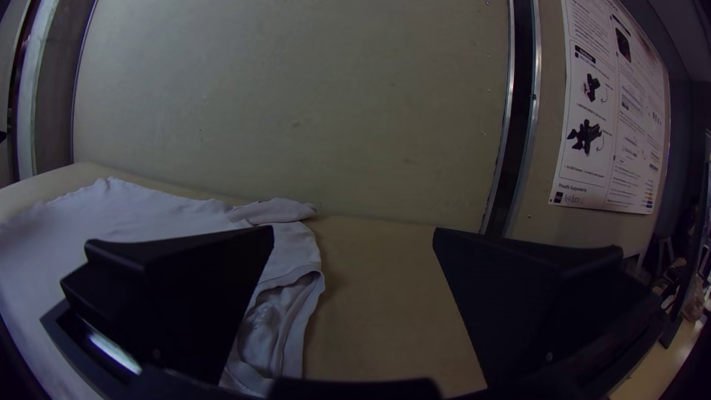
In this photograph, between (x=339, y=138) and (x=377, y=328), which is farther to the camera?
(x=339, y=138)

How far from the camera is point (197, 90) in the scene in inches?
20.80

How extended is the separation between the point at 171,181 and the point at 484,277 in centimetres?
73.2

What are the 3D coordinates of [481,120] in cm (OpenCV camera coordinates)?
(30.4, -11.6, 54.7)

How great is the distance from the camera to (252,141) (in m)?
0.553

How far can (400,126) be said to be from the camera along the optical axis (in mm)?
549

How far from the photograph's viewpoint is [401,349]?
0.208 metres

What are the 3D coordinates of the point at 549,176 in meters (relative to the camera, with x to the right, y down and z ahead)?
(0.546, 0.021, 0.561)

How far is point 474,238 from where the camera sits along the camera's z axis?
0.078 meters

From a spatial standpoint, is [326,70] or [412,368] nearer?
[412,368]

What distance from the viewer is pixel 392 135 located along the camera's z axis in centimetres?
55.3

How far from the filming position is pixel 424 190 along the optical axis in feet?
1.884

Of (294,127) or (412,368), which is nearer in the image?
(412,368)

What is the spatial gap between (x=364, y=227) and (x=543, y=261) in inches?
18.85

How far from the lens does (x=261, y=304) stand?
0.240m

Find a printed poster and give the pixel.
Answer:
(607,112)

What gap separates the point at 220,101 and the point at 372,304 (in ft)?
1.768

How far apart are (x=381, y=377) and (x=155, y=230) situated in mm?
391
